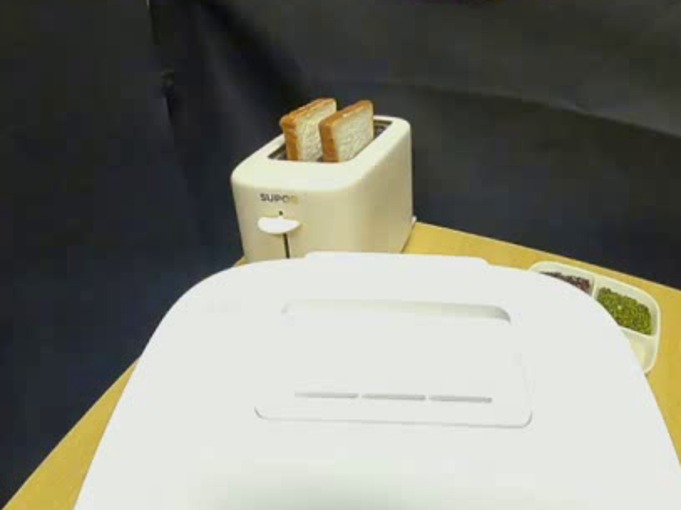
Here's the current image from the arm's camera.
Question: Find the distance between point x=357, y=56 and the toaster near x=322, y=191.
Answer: 31.3 centimetres

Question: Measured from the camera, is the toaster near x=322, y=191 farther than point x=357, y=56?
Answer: nope

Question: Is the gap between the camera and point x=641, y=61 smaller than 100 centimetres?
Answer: yep

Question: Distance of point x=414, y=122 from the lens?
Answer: 64.1 centimetres

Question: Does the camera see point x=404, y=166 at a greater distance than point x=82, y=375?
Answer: nope

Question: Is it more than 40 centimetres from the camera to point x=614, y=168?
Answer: yep

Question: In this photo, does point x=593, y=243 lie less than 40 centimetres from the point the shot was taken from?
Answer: nope

